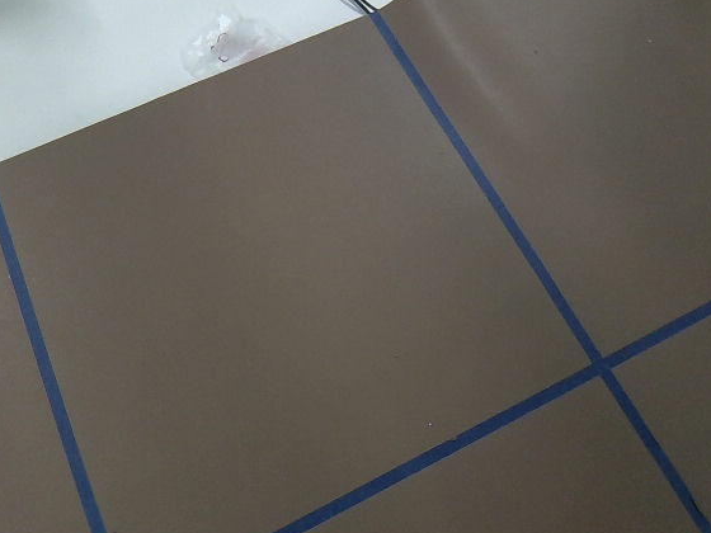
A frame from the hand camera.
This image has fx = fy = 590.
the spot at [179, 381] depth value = 47.1 cm
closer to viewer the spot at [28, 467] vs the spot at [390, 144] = the spot at [28, 467]
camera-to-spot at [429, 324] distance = 48.9 cm
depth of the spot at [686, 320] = 49.3 cm
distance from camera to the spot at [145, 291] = 49.6 cm
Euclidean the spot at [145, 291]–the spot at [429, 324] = 24.2 cm
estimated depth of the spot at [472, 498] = 44.5 cm
